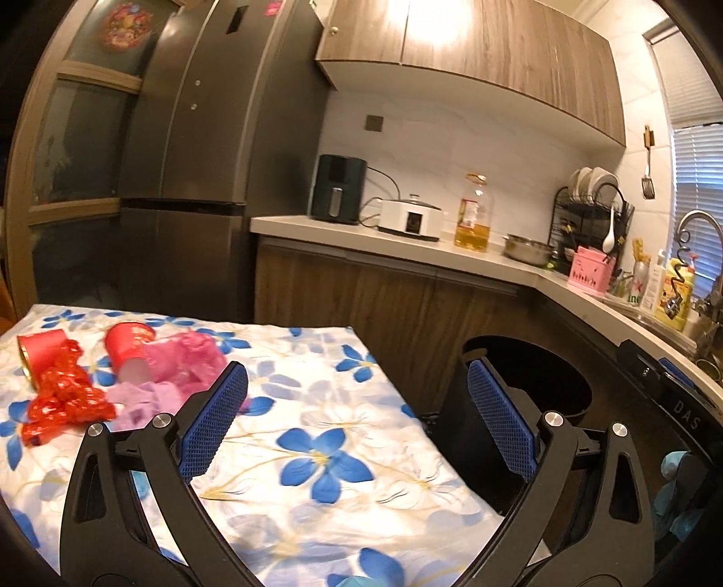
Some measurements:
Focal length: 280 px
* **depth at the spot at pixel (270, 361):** 39 cm
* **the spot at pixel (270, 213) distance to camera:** 100 cm
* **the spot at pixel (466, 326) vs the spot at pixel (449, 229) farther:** the spot at pixel (449, 229)
